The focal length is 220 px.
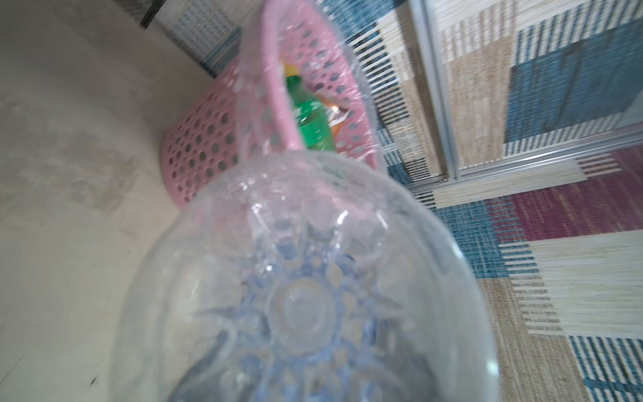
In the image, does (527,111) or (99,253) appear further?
(527,111)

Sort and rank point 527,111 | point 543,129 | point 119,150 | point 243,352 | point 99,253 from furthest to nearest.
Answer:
point 543,129 > point 527,111 > point 119,150 > point 99,253 > point 243,352

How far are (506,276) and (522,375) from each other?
201mm

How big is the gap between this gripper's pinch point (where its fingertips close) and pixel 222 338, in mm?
50

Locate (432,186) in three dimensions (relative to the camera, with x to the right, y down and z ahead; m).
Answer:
(0.424, -0.026, 0.774)

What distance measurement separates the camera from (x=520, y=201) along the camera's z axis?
630 millimetres

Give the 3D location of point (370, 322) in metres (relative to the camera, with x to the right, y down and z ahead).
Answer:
(0.030, 0.059, 0.112)

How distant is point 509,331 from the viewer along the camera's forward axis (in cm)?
54.8

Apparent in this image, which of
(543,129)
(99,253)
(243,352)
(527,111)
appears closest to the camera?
(243,352)

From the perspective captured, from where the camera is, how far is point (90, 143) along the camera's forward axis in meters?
0.270

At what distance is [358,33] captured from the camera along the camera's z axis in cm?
40.6

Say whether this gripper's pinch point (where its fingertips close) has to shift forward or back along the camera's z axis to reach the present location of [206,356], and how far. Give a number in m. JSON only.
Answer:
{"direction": "forward", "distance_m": 0.024}

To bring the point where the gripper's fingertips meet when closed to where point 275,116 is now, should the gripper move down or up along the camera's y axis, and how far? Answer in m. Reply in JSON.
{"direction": "up", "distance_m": 0.107}

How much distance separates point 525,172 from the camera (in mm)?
648

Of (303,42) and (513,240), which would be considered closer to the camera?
(303,42)

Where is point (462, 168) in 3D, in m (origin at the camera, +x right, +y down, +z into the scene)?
(0.490, -0.079, 0.717)

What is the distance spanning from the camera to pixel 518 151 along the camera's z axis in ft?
2.081

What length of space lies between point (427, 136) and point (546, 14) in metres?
0.287

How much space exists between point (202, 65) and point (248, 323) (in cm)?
47.9

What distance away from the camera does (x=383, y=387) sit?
0.259 feet

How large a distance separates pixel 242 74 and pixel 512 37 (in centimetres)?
47.7

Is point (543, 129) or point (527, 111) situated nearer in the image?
point (527, 111)

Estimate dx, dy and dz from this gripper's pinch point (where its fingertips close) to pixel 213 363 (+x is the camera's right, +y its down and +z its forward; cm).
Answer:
(-5.4, 3.9, 3.4)

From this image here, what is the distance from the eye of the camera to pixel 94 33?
29.9 centimetres

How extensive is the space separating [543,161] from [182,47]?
927 mm

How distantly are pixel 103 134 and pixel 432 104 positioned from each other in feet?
1.885

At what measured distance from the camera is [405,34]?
401mm
